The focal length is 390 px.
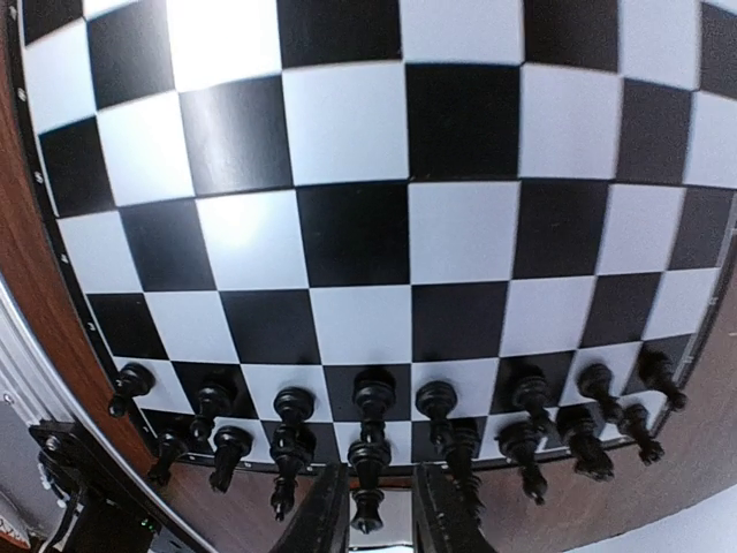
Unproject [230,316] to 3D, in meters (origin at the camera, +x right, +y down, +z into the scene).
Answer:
(-0.049, 0.014, 0.126)

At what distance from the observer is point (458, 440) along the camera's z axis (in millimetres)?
143

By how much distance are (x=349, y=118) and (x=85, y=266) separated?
0.11m

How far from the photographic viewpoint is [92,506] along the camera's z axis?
0.21 metres

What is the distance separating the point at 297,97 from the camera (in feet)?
0.31

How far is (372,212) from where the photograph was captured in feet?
0.35

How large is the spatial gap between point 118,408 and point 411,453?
125 millimetres

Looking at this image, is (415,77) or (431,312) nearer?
(415,77)

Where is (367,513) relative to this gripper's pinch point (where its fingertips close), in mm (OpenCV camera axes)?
(-4, 34, 35)

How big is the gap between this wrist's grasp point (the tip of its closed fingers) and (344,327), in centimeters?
5.2

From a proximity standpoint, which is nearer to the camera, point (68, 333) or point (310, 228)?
point (310, 228)

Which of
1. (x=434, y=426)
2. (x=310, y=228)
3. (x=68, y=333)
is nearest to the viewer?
(x=310, y=228)

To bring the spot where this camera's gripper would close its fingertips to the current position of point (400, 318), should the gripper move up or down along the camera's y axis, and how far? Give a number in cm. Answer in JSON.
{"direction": "up", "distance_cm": 4.0}

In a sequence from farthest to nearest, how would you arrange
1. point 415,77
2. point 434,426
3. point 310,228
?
1. point 434,426
2. point 310,228
3. point 415,77

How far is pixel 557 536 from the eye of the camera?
248 mm

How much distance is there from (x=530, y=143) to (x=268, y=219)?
0.252 feet

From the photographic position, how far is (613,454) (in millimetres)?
192

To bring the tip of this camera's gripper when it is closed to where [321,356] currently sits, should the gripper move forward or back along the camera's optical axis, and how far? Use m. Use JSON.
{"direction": "forward", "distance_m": 0.041}

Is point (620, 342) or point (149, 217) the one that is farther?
point (620, 342)

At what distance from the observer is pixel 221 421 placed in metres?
0.15

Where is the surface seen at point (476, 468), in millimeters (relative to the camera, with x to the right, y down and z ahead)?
(48, 92, 166)

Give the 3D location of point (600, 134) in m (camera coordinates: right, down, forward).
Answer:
(0.065, -0.040, 0.095)

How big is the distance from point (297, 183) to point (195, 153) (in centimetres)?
3.2

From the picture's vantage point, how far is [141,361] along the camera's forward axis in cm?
13.9

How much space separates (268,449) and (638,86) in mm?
198

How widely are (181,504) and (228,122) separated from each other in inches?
10.77

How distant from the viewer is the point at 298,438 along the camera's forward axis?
6.06 inches
